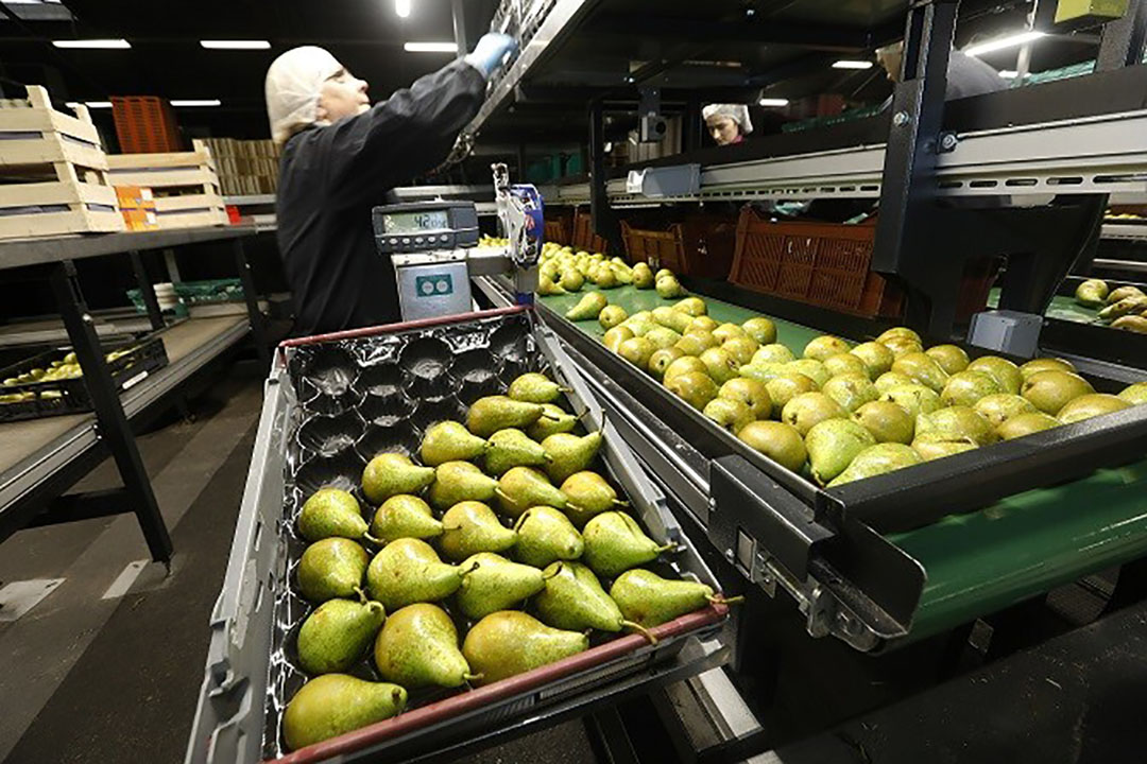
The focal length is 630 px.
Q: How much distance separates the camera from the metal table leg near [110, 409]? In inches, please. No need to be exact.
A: The depth is 57 in.
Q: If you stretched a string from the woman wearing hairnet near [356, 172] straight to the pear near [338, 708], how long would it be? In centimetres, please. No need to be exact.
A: Best guess: 113 cm.
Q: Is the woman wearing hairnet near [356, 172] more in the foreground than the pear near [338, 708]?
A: No
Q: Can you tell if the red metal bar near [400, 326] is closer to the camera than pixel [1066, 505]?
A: No
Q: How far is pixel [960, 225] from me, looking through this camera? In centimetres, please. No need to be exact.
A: About 93 cm from the camera.
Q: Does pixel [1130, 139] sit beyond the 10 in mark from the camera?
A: Yes
